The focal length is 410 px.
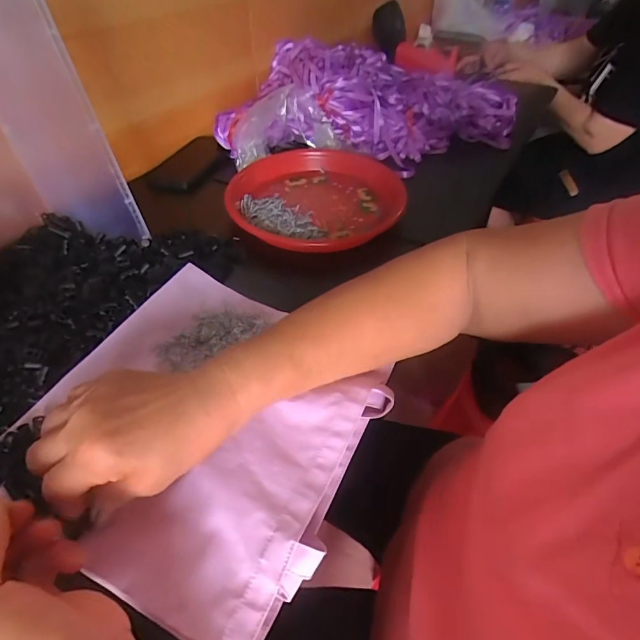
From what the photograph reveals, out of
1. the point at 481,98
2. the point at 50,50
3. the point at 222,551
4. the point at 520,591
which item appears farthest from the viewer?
the point at 481,98

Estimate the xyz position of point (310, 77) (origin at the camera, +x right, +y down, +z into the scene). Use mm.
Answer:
(-16, -401, 687)

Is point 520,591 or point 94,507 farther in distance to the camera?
point 94,507

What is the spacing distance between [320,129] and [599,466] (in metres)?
0.596

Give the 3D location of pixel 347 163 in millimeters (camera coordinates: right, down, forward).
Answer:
(42, -240, 636)

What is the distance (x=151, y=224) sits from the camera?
655 millimetres

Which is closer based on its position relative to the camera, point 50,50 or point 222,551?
point 222,551

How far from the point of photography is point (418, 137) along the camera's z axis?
2.338 ft

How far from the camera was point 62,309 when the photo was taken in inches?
15.69

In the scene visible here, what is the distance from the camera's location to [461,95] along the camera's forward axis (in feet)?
2.564

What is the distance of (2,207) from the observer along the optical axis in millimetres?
485

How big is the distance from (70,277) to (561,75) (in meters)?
1.295

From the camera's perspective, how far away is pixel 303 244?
489mm

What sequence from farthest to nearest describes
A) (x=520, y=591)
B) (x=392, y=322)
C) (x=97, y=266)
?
(x=97, y=266) > (x=392, y=322) > (x=520, y=591)

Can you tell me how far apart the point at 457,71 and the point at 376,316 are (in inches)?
43.02

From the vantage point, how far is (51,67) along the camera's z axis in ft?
1.206

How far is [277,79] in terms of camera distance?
765 mm

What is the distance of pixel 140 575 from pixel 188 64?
0.831m

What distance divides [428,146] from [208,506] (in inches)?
26.41

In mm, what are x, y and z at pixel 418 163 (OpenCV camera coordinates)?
(165, -263, 693)

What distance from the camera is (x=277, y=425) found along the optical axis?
322 millimetres

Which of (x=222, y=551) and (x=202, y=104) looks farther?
(x=202, y=104)

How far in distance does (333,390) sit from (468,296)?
0.132m
